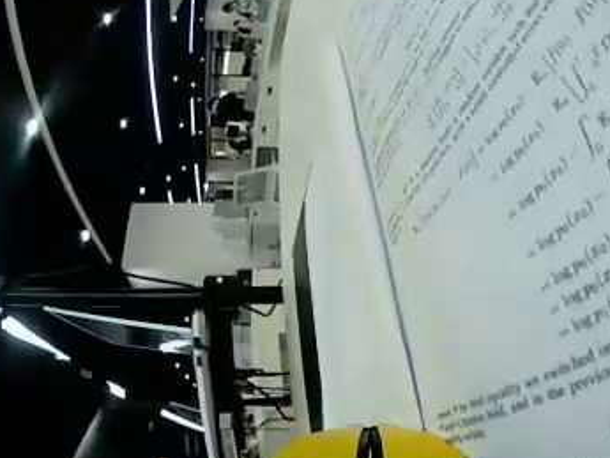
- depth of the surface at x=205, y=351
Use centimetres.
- Around 48 centimetres.
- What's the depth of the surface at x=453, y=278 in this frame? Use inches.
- Roughly 3 inches from the viewpoint.
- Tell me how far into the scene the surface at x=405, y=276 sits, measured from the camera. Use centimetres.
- It's 11 centimetres away.
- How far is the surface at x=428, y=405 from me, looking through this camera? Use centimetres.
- It's about 9 centimetres away.
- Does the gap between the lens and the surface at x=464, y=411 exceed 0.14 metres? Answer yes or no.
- no
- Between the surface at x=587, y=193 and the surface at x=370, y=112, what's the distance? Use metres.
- Roughly 0.12 metres.
